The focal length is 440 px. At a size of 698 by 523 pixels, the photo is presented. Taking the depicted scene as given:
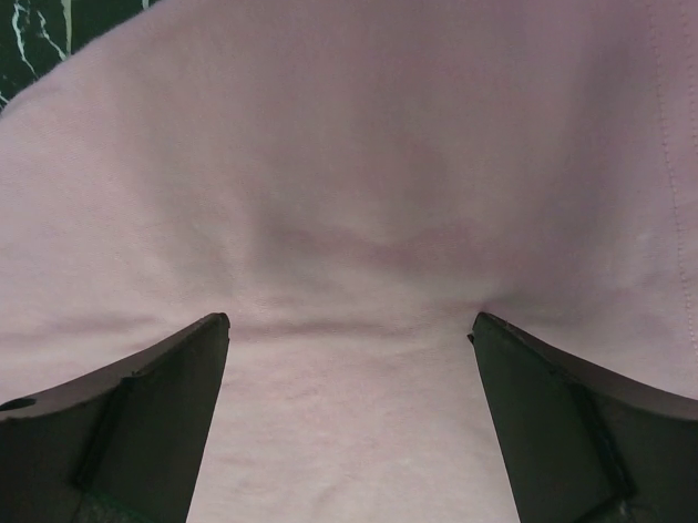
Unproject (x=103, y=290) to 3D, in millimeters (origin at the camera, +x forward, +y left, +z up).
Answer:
(177, 100, -12)

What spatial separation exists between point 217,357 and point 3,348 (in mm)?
145

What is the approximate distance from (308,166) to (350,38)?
1.50 inches

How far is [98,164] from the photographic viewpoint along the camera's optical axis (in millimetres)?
148

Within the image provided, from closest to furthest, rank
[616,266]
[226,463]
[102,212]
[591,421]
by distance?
[591,421]
[616,266]
[102,212]
[226,463]

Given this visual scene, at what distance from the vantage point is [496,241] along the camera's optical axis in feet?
0.440

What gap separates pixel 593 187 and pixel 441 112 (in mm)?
48

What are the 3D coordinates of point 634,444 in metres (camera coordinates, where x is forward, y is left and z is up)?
(0.064, -0.043, -0.028)

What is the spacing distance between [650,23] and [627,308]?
0.269 feet

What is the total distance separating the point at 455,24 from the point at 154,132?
95mm

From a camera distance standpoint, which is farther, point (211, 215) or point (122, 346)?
point (122, 346)

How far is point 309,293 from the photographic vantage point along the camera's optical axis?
0.158 m

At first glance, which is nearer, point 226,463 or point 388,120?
point 388,120

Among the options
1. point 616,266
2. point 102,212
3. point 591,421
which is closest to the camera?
point 591,421

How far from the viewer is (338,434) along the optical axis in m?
0.195

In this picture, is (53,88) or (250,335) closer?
(53,88)

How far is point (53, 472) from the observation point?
64 millimetres

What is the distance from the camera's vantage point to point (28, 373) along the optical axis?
0.709 feet

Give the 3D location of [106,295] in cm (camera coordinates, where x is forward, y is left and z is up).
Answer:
(17.8, 10.0, -1.4)

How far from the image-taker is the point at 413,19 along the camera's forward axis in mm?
109

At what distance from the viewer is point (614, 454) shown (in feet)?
0.226

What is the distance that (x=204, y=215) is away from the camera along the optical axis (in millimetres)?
150
